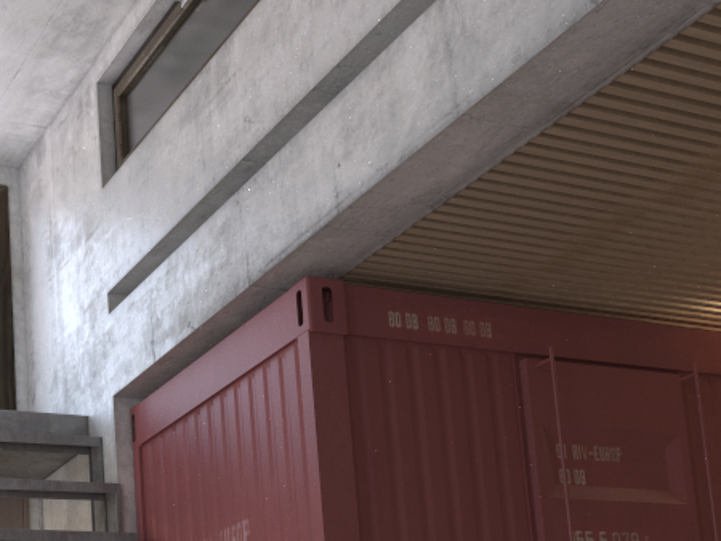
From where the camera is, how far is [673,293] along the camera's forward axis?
6478 millimetres

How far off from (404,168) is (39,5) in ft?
10.0

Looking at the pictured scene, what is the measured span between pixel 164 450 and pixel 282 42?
2100mm

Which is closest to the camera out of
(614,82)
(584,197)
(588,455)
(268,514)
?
(614,82)

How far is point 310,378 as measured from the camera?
558 cm

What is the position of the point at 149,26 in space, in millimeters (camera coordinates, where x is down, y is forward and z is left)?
(-1192, 7365, 1057)

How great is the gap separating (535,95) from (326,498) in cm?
174

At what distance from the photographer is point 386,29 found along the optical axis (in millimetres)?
5282

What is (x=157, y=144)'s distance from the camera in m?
6.95

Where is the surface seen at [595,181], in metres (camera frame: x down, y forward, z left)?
(-0.31, 5.28, -0.84)

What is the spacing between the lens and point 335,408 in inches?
219

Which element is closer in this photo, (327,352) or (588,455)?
(327,352)

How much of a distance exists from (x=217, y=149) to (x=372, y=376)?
1304 millimetres

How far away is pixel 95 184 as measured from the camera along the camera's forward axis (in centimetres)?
769

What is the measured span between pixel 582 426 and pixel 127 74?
10.2ft

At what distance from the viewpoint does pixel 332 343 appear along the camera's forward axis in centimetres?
568

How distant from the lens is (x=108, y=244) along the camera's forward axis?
7.43m

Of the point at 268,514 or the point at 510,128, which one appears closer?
the point at 510,128

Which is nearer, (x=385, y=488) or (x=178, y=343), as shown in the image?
(x=385, y=488)

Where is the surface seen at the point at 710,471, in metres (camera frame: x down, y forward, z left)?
(0.93, 6.54, -1.62)

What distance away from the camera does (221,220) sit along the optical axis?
20.4 feet

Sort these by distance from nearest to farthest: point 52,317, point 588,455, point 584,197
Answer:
point 584,197 < point 588,455 < point 52,317

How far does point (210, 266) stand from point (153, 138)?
1.02m
